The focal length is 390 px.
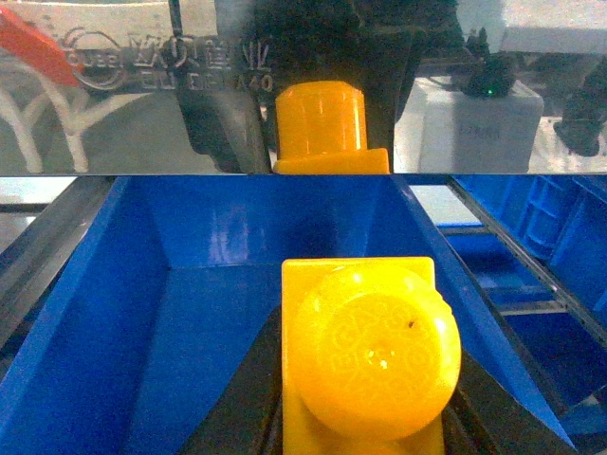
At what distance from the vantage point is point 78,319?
1.039 ft

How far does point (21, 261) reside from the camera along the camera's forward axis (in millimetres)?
606

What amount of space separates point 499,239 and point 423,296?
830mm

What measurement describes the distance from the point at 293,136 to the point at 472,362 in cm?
9.4

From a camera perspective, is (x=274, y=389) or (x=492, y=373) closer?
(x=274, y=389)

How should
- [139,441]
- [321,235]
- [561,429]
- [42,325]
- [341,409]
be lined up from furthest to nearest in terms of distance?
[321,235] > [139,441] > [42,325] > [561,429] > [341,409]

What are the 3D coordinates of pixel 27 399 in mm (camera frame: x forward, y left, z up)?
(248, 185, -106)

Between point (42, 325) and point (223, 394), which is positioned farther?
point (42, 325)

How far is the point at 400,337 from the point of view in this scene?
6.1 centimetres

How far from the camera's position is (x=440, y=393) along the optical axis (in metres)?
0.061

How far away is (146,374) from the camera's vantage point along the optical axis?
1.484 feet

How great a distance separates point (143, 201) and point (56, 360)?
10.20 inches

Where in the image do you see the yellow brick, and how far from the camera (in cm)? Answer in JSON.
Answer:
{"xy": [365, 364], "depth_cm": 6.3}

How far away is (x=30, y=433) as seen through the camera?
9.75 inches

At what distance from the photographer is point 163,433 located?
15.80 inches

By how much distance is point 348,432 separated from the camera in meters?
0.066

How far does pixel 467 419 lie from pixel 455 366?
1.1cm

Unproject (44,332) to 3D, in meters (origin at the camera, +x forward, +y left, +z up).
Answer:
(0.282, 0.200, -0.071)
